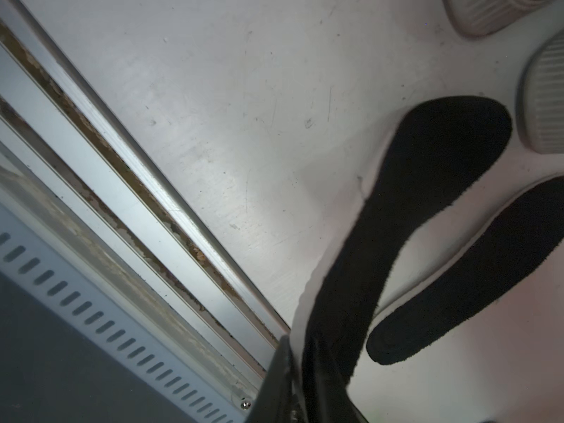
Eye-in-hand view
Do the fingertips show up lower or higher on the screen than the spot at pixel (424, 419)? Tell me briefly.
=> In the shot, the fingertips appear higher than the spot at pixel (424, 419).
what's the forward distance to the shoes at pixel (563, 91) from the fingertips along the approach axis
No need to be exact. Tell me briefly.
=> Still 10 cm.
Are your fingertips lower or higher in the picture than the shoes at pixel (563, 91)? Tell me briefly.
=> In the picture, the fingertips appear lower than the shoes at pixel (563, 91).
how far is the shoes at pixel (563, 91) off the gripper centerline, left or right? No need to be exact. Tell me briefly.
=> For the shoes at pixel (563, 91): 16 cm right.
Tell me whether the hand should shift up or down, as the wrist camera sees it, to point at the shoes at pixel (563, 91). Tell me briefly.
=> Should be up.
